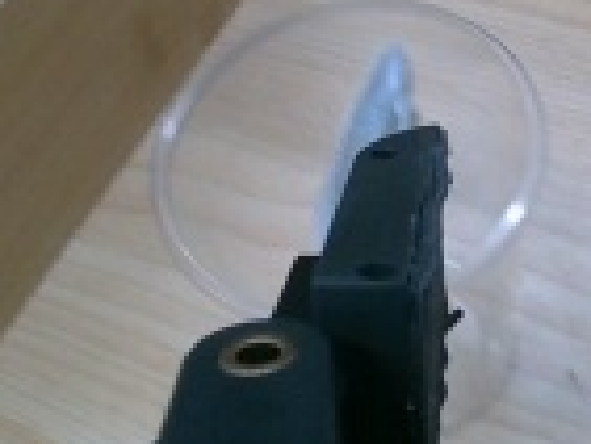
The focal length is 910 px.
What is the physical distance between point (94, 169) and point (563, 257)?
139 mm

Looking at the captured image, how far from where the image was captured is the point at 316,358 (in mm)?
70

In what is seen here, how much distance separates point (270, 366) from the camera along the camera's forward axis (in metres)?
0.070

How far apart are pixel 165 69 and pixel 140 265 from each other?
0.211ft

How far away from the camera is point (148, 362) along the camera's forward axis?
0.259 m

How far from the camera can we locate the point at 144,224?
28.2cm

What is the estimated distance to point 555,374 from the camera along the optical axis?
0.228 meters

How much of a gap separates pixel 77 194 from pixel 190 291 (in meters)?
0.046

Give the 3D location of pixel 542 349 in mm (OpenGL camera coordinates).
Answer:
(64, -33, -232)

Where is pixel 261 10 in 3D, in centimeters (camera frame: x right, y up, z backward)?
(-1.1, 7.3, -31.8)

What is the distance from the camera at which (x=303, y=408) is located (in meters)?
0.065

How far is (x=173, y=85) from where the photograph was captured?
0.305 meters

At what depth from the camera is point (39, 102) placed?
0.257m

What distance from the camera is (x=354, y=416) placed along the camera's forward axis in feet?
0.253

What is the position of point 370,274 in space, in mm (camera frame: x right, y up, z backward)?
(6, -4, -75)

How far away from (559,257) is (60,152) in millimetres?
141
